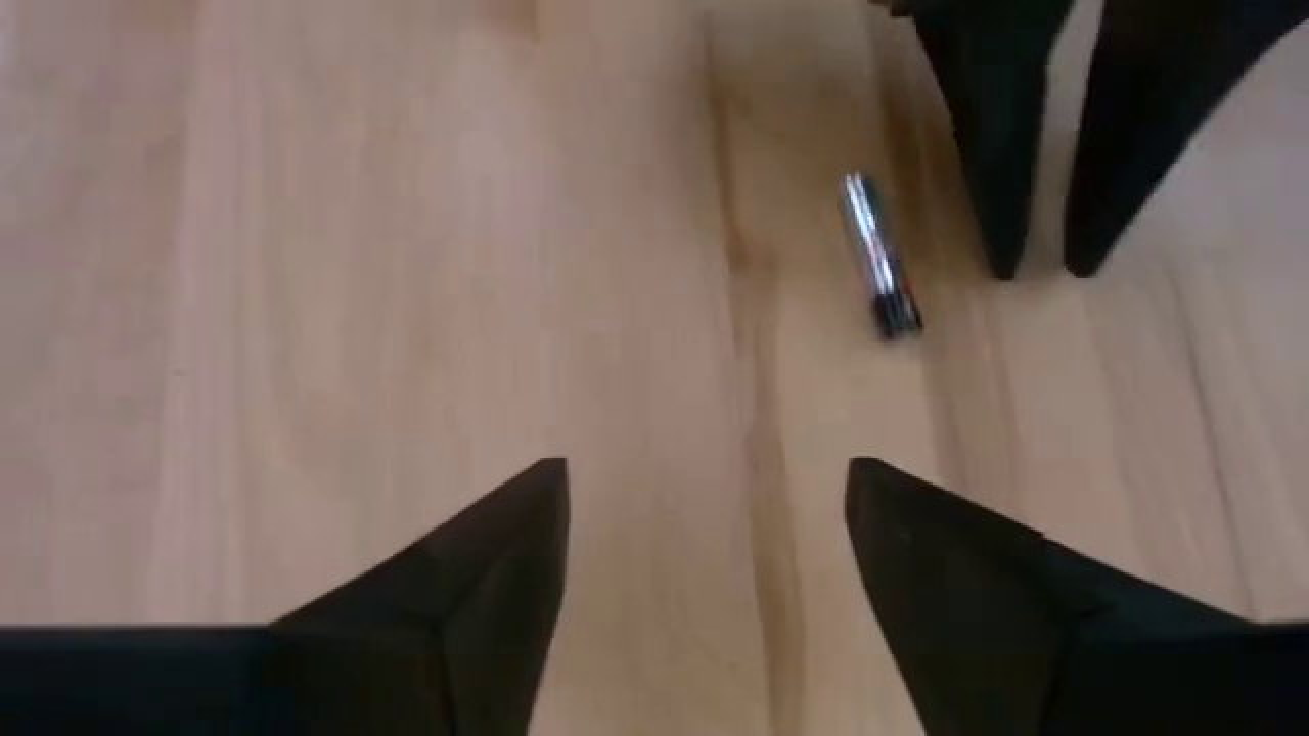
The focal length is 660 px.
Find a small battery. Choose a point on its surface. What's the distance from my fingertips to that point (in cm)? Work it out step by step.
Where the fingertips would meet: at (721, 491), depth: about 11.0 cm
Small battery: at (892, 303), depth: about 17.8 cm
Ahead = object depth - fingertip depth = 17.8 - 11.0 = 6.8 cm
Right of the fingertips: about 5.3 cm
Down from the fingertips: about -3.8 cm
Distance = sqrt(ahead^2 + right^2 + down^2) = sqrt(6.8^2 + 5.3^2 + (-3.8)^2) = 9.4 cm
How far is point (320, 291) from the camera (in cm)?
17.4
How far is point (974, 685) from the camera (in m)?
0.072
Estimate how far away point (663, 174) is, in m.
0.186
